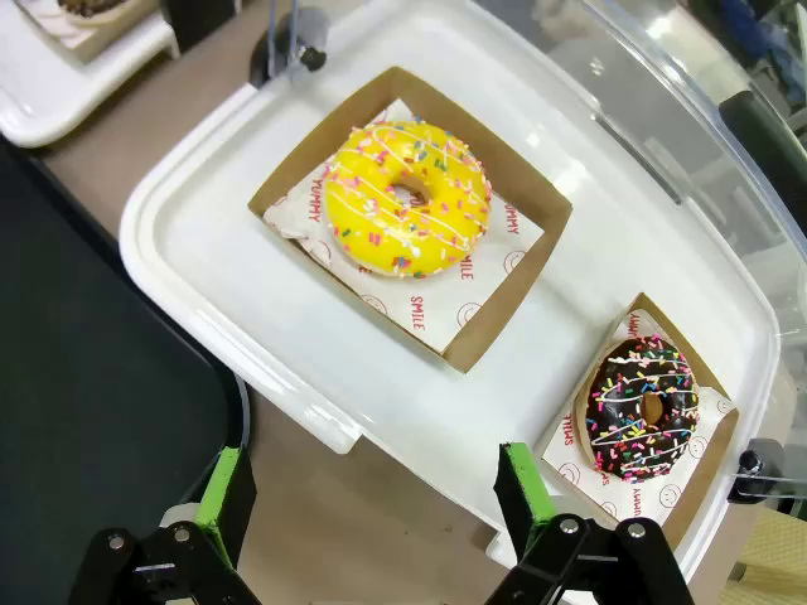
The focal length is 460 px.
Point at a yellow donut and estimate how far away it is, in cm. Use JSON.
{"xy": [391, 236], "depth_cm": 22.8}
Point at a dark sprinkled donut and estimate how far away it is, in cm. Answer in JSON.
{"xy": [639, 435], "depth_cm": 24.1}
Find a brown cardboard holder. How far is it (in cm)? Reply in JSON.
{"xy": [520, 183], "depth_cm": 26.5}
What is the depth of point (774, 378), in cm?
30.7
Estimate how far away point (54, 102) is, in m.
0.223
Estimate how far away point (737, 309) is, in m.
0.331
